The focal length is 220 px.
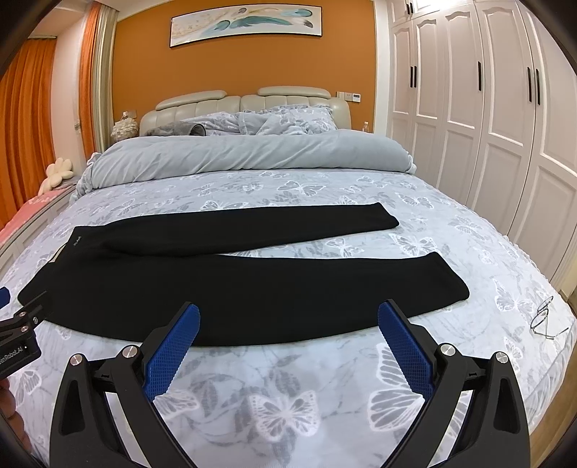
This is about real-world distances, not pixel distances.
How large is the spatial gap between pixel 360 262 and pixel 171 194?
25.59 inches

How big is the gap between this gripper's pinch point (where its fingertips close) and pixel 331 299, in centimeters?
18.5

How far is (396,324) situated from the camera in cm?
9.2

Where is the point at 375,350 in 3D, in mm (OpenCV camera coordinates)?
(104, 132, 236)

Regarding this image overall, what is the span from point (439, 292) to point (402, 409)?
0.678 feet

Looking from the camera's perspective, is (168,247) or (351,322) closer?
(351,322)

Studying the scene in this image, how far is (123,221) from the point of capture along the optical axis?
1.463ft

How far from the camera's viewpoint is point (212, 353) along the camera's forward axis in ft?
0.767

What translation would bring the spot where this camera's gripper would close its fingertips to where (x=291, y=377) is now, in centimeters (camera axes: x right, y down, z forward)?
(0.0, 11.1, 8.4)

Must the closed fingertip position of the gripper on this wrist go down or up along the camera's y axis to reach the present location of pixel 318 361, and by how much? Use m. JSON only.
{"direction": "down", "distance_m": 0.100}

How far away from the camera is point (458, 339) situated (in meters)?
0.229

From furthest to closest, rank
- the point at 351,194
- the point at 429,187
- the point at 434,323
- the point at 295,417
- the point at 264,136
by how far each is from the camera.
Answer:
the point at 264,136
the point at 429,187
the point at 351,194
the point at 434,323
the point at 295,417

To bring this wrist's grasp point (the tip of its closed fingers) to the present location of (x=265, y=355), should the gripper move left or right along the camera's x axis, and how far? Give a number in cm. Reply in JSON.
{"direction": "left", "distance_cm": 3.0}

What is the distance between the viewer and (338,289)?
317 millimetres

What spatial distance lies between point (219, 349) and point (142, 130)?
2.054 metres

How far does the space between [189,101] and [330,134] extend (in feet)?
4.551

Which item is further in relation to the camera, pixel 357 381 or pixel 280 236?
pixel 280 236

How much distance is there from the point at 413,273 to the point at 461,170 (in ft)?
4.627

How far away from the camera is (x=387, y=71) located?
1.690 meters

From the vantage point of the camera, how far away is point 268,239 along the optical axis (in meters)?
0.426

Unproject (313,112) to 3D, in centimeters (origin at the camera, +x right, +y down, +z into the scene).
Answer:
(17.3, -94.3, 142.5)

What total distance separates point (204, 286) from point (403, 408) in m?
0.314

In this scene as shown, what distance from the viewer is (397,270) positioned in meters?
0.350

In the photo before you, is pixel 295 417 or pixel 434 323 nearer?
pixel 295 417

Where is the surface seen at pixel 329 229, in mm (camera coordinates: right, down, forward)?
(82, -26, 459)

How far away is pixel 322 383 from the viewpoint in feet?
0.675

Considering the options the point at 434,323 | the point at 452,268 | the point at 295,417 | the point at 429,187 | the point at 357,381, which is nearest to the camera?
the point at 295,417
